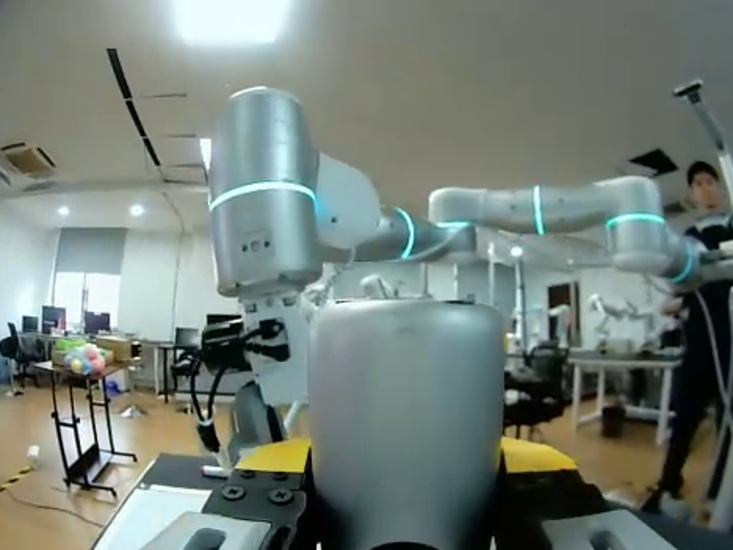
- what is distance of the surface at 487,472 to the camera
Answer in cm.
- 7 cm.
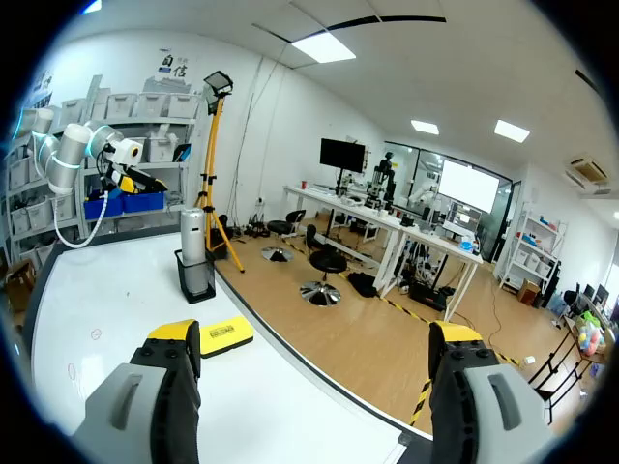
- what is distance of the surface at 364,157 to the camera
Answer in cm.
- 221 cm.
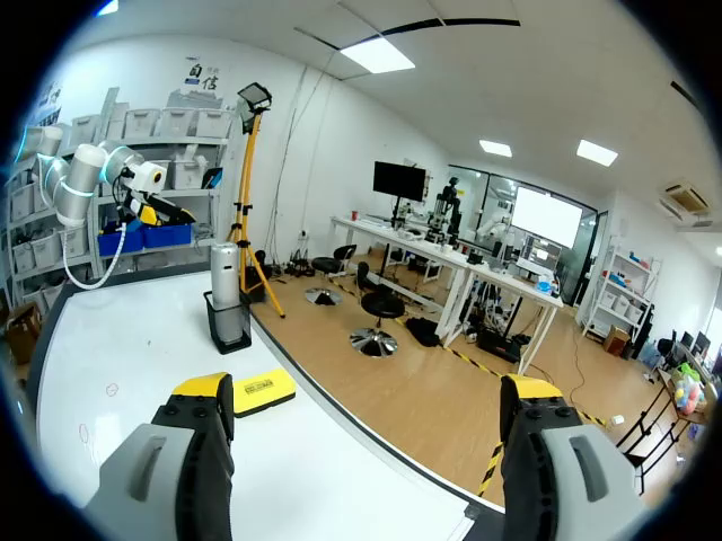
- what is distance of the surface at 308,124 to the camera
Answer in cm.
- 241 cm.
